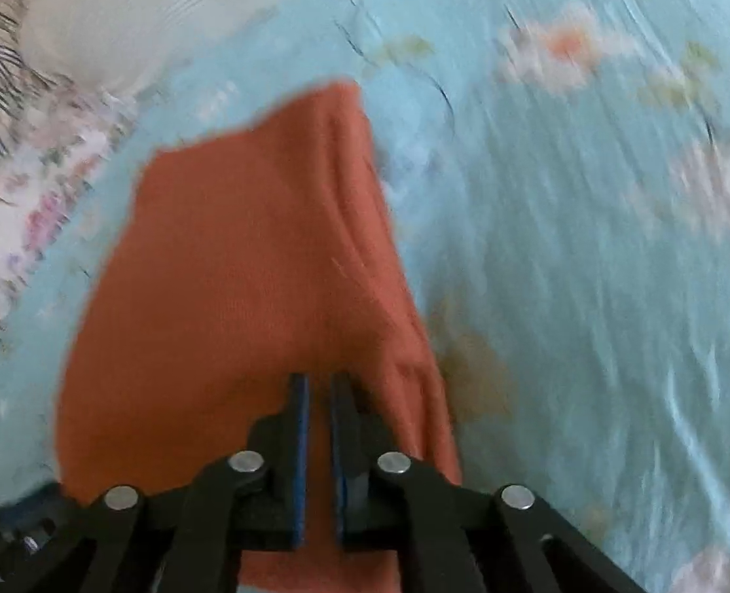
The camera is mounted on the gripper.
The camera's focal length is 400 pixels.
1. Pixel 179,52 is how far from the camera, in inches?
19.5
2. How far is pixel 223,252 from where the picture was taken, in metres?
0.189
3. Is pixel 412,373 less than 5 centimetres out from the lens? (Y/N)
N
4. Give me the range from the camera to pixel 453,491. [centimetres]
7.6
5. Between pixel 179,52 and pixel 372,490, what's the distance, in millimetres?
661
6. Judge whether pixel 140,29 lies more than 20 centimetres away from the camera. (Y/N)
Y
